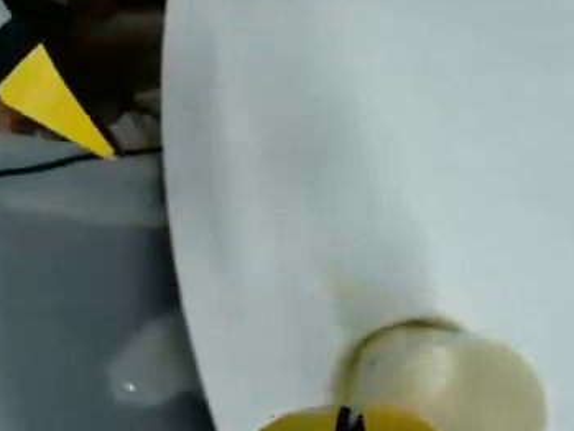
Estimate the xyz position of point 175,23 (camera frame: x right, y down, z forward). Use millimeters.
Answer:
(-133, -217, 338)

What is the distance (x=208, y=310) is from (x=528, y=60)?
0.351 metres

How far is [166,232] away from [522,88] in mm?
337

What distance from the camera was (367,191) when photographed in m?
0.246

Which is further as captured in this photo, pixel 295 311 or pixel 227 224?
pixel 227 224

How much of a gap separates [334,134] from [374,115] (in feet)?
0.112

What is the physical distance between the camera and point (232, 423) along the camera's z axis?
0.760 feet

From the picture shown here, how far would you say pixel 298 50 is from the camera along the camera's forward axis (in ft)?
0.947

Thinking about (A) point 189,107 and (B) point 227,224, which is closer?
(B) point 227,224

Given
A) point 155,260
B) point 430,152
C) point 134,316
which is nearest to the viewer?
point 430,152

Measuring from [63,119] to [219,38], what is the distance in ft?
0.898

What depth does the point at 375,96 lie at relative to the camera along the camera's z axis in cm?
26.2

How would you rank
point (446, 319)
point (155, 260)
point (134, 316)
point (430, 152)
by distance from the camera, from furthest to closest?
point (155, 260) → point (134, 316) → point (430, 152) → point (446, 319)

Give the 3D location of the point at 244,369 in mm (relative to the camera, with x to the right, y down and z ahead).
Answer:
(-35, 112, 239)

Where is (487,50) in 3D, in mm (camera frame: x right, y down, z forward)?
(170, -155, 249)

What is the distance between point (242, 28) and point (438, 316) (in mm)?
312

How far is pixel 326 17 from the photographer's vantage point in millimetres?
292

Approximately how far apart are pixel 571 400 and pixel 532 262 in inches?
4.72

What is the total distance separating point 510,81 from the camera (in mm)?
238

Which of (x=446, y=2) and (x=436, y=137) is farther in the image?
(x=446, y=2)

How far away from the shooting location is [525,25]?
0.809 feet

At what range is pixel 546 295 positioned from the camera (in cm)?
19.7

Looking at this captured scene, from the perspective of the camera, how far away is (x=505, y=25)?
0.823 feet
